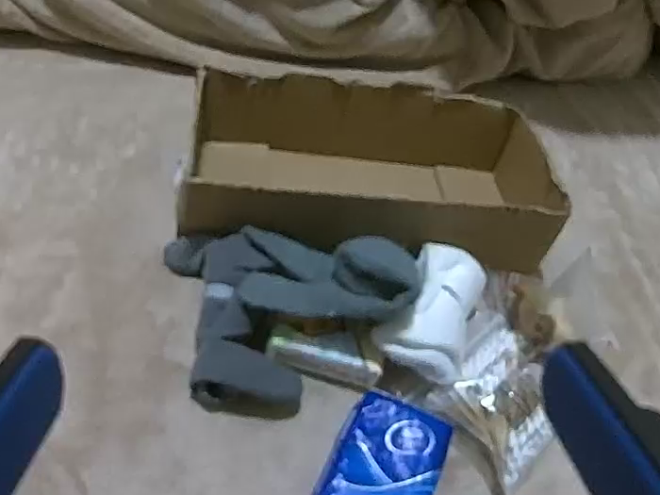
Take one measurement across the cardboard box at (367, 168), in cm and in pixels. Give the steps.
Physical size ~ 27.2 cm
Endpoints: (190, 148), (562, 190)
Size in the image = sqrt((562 - 190)**2 + (190 - 148)**2) = 374 px
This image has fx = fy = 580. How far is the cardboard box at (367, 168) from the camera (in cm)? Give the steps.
Depth = focal length * physical size / size in the image = 580 * 27.2 / 374 = 42.2 cm
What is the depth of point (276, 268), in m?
0.320
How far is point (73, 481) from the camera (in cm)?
25.0
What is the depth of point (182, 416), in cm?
28.8
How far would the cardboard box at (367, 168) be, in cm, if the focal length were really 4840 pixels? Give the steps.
Depth = focal length * physical size / size in the image = 4840 * 27.2 / 374 = 352.0 cm
